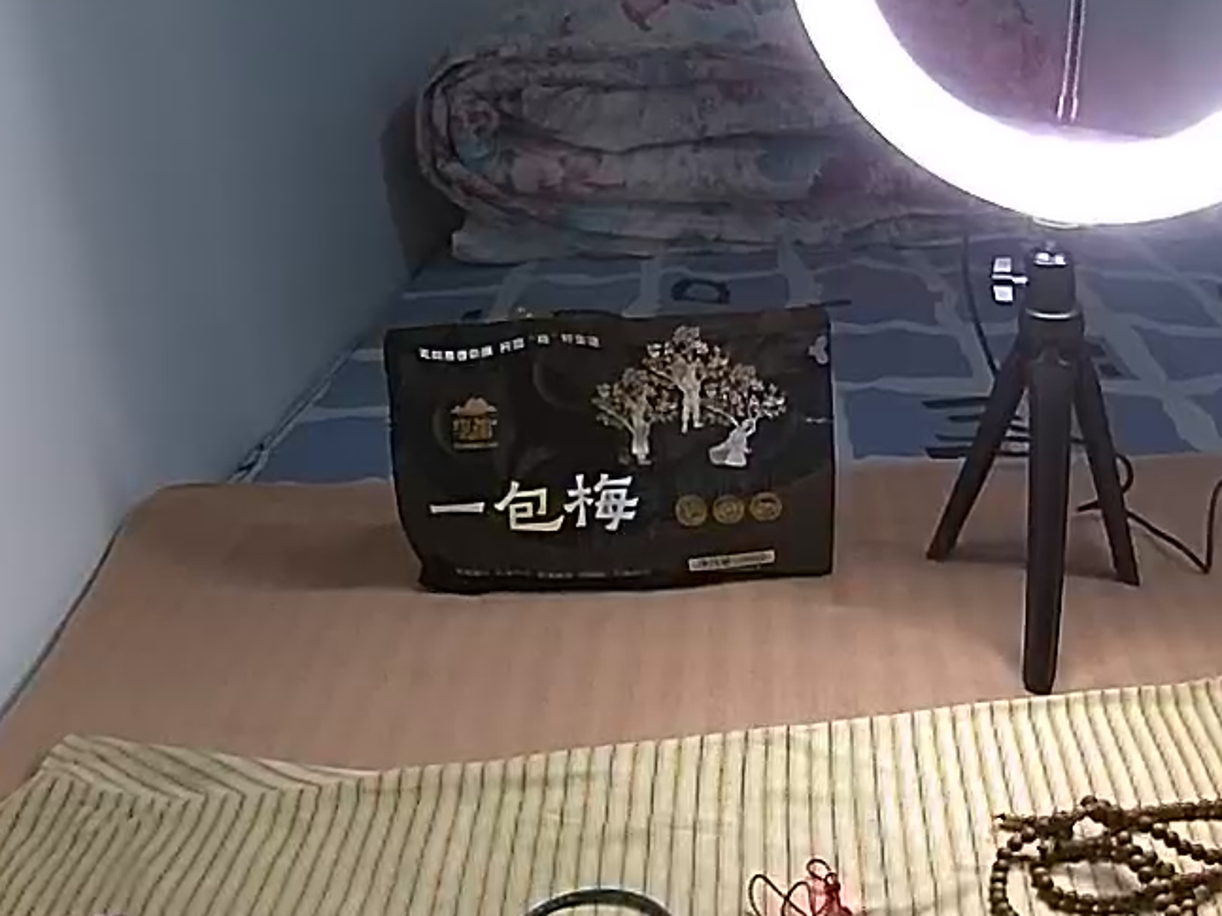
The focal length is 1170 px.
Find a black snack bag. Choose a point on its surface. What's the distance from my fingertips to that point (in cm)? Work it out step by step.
Where the fingertips would meet: at (641, 914), depth ≈ 13.1 cm
Black snack bag: at (571, 442), depth ≈ 60.6 cm
Ahead = object depth - fingertip depth = 60.6 - 13.1 = 47.5 cm
Right of the fingertips ≈ -3.8 cm
Down from the fingertips ≈ -12.2 cm
Straight-line distance = √(ahead² + right² + down²) = √(47.5² + (-3.8)² + (-12.2)²) = 49.2 cm
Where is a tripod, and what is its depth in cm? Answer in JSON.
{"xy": [1043, 374], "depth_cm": 51.7}
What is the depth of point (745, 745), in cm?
50.9
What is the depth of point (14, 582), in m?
0.596
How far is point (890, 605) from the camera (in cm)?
60.6
